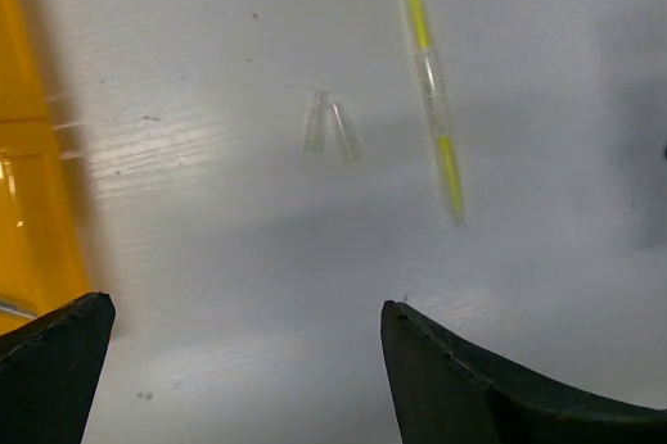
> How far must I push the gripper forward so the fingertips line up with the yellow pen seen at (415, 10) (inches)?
Roughly 7.4 inches
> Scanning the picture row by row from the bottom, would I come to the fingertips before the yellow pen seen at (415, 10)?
Yes
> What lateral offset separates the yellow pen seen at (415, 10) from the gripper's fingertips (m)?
Right: 0.086 meters
